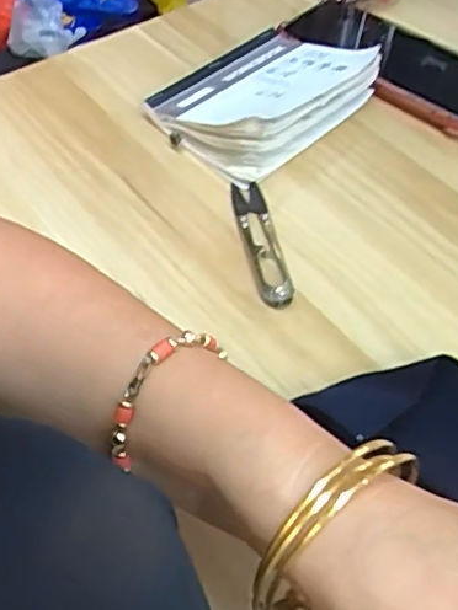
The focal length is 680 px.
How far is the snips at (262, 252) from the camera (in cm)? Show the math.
Opposite edges: (237, 185), (277, 308)
Physical size ≈ 7.7 cm
Apparent size = √((277 - 237)² + (308 - 185)²) = 129 px
Depth = focal length · physical size / apparent size = 680 · 7.7 / 129 = 40.6 cm
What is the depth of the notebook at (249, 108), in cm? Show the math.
Opposite edges: (191, 151), (380, 46)
Physical size ≈ 14.8 cm
Apparent size = √((380 - 191)² + (151 - 46)²) = 216 px
Depth = focal length · physical size / apparent size = 680 · 14.8 / 216 = 46.6 cm
